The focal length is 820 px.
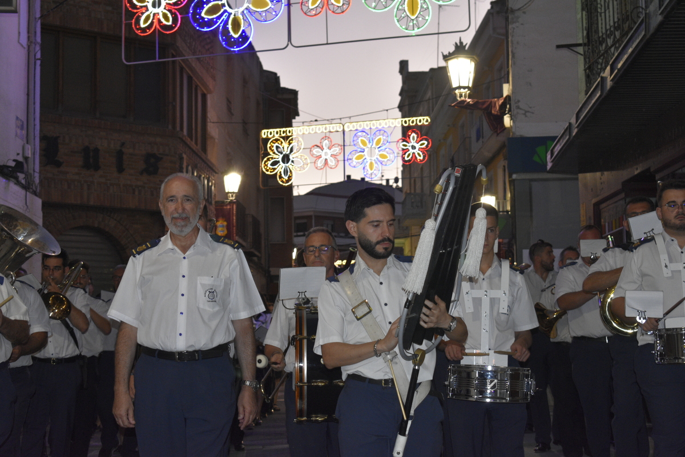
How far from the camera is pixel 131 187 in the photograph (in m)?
19.5

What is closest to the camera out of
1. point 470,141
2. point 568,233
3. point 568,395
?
point 568,395

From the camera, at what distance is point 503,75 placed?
2284 centimetres

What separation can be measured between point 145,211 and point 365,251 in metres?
15.7

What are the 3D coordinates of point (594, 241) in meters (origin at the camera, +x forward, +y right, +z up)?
(8.40, 2.58, -0.13)

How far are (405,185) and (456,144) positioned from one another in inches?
863

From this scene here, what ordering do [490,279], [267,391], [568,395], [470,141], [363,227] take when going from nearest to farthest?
1. [363,227]
2. [490,279]
3. [568,395]
4. [267,391]
5. [470,141]

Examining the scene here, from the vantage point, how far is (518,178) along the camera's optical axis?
19953 mm

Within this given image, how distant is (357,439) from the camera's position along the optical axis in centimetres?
445

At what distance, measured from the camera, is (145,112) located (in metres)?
20.4

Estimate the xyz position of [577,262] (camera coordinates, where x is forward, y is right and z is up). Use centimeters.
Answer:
(868, 249, -36)

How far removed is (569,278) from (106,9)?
48.3 ft

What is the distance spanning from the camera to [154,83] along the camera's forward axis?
67.7 feet

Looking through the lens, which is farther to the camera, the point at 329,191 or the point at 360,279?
the point at 329,191

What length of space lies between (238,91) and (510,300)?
28895mm

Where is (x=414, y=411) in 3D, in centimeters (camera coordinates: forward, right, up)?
(446, 39, -100)

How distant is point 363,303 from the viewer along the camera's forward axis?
459cm

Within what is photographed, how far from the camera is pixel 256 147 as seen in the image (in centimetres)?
3906

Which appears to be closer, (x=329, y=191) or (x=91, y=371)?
(x=91, y=371)

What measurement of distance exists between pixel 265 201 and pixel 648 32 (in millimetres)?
33657

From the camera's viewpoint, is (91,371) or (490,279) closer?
(490,279)

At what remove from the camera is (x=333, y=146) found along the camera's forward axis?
66.7 ft

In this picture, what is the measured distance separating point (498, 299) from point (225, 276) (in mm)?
2126
